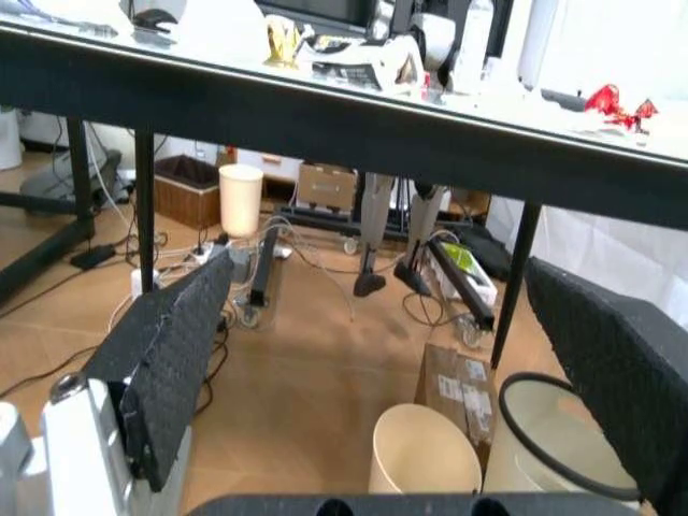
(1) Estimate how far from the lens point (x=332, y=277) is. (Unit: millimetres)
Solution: 1829 mm.
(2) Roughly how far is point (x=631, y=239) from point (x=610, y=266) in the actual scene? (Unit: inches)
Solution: 4.8 in.
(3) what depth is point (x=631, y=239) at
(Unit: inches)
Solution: 56.1 in.
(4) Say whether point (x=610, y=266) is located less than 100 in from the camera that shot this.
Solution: Yes.
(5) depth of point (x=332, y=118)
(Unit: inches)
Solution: 10.3 in.
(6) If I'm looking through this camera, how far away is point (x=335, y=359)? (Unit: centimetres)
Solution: 133.3 cm.
